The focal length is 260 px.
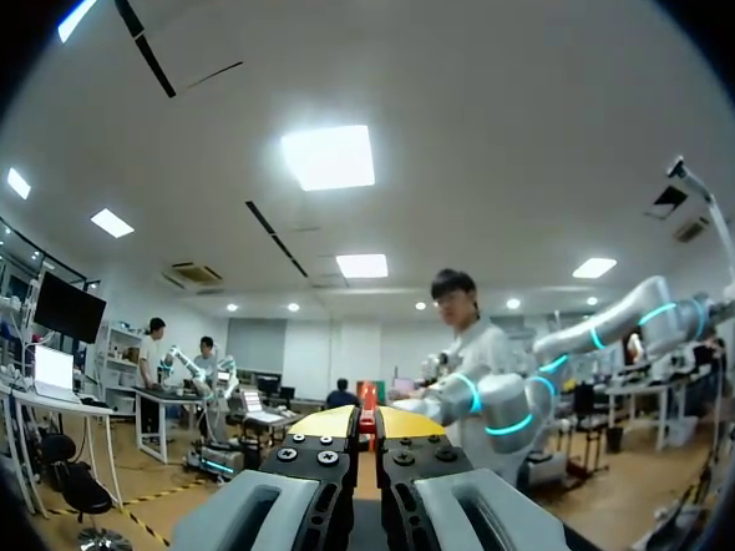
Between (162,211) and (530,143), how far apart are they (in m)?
3.44

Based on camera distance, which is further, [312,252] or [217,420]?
[312,252]

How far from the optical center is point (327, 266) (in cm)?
350.0

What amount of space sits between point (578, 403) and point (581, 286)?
3205 mm

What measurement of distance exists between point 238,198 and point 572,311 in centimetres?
696.4

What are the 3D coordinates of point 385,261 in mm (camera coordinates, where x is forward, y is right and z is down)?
(3319, 227, -181)

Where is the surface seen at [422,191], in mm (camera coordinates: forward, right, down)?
(2148, 469, -724)

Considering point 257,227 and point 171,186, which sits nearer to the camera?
point 171,186

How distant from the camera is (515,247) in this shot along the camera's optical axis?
114.58 inches

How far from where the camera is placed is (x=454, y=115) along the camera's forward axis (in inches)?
55.64

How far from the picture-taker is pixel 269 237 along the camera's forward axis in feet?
9.16

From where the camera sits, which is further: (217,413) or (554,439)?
(554,439)

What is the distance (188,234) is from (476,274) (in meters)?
3.95

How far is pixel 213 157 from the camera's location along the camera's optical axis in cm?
165.6

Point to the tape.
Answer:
[368,425]

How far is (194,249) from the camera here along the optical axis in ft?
9.64

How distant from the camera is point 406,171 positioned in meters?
1.94

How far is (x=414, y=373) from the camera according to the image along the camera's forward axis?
4871 mm
